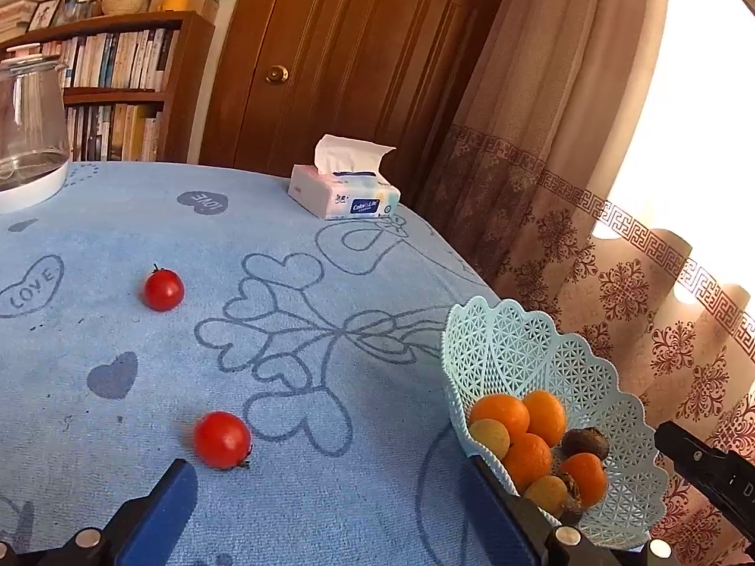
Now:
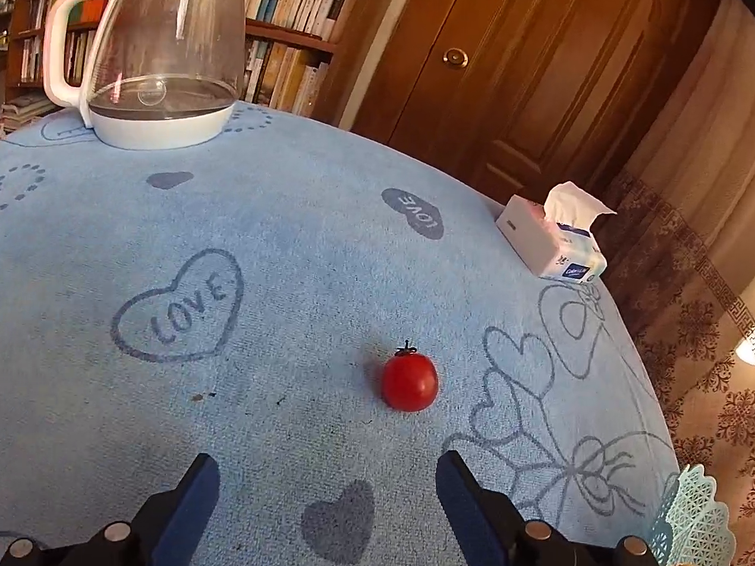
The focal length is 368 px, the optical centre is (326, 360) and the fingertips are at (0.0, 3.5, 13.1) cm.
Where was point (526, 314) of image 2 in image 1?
[296, 242]
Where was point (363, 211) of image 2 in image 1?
[155, 211]
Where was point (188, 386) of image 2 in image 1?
[28, 324]
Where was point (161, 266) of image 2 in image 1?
[16, 272]
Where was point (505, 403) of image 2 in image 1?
[260, 295]
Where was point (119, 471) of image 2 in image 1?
out of view
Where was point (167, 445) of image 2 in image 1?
[14, 354]
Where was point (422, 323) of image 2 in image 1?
[187, 262]
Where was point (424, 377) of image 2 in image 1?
[170, 287]
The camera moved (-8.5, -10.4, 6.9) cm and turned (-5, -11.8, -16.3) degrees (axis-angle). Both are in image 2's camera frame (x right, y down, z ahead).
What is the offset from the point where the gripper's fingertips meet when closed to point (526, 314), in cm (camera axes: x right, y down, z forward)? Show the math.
Same point in image 1: (296, 242)
Lens distortion: too large to triangulate
Estimated depth ≈ 27.3 cm
Right of the camera ≈ 16.7 cm
Down from the camera ≈ -3.9 cm
From the fingertips = (right, down, depth) - fingertips = (16.7, -3.9, 27.3) - (0.0, 3.5, 13.1) = (16.7, -7.4, 14.2) cm
Would the fingertips close on that exact spot? no
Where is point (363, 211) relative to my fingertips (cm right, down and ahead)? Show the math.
Same point in image 1: (155, 211)
Lens distortion: too large to triangulate
Estimated depth ≈ 28.0 cm
Right of the camera ≈ 3.0 cm
Down from the camera ≈ -12.0 cm
From the fingertips = (right, down, depth) - fingertips = (3.0, -12.0, 28.0) - (0.0, 3.5, 13.1) = (3.0, -15.5, 14.9) cm
Would the fingertips close on that exact spot? no
